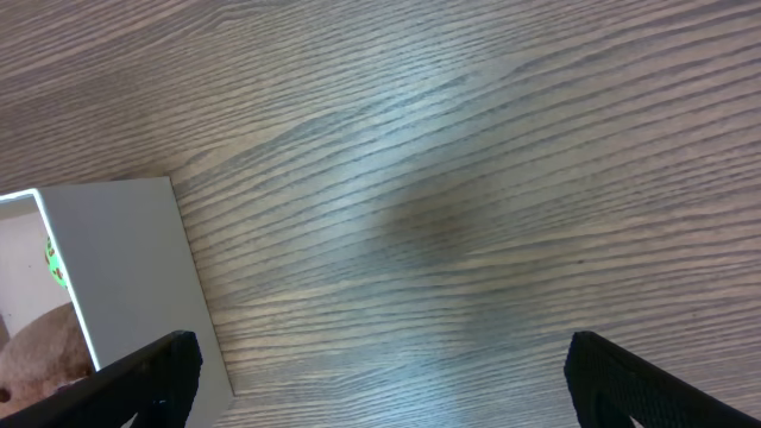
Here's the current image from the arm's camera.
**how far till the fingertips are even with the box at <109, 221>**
13.0 cm more.

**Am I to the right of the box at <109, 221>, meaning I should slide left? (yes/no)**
Yes.

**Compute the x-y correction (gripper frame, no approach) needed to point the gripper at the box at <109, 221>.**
Move 15.8 cm left and 2.7 cm down.

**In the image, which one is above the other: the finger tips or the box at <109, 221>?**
The box at <109, 221> appears above the finger tips in the image.

